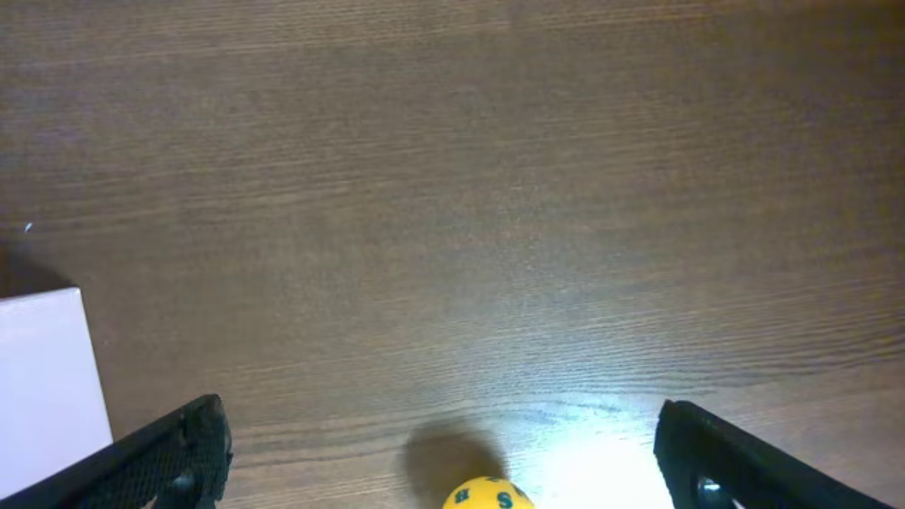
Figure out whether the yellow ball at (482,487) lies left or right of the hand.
Right

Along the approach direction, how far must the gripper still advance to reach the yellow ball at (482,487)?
13.1 centimeters

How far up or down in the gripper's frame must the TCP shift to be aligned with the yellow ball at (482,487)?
18.5 centimeters down

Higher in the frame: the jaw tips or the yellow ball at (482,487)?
The jaw tips

